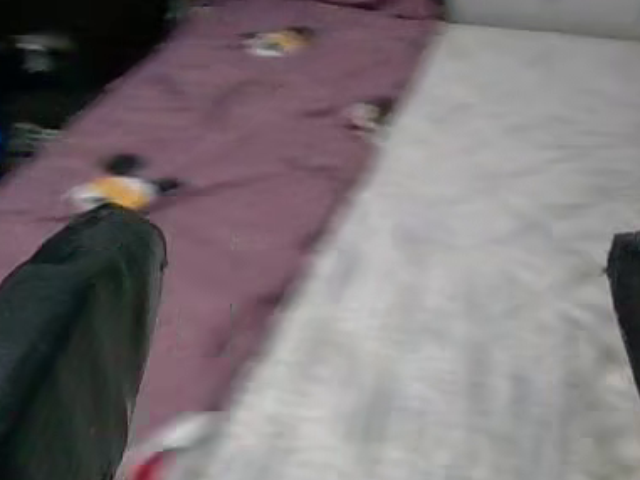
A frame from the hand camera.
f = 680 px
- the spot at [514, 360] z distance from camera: 64.6 centimeters.
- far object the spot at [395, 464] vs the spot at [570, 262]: The spot at [570, 262].
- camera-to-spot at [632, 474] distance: 54.7 centimeters.
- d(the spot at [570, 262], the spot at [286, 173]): 35.9 centimeters.
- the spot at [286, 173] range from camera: 87.3 centimeters.
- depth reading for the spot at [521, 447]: 56.8 centimeters.
